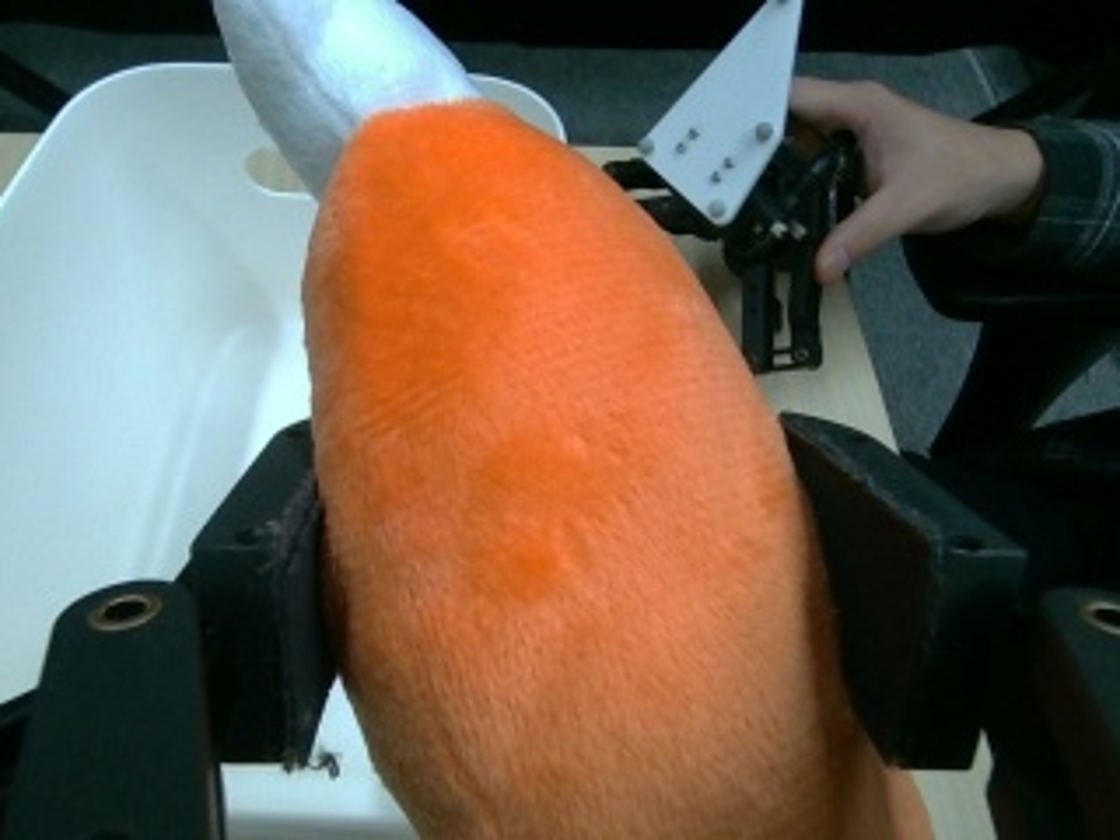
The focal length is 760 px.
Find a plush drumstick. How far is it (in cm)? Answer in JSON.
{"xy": [544, 509], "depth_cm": 7.0}
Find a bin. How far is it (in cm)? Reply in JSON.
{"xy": [57, 404], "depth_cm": 27.7}
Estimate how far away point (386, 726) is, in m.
0.071
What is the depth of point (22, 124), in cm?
139.6
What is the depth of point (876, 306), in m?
1.284
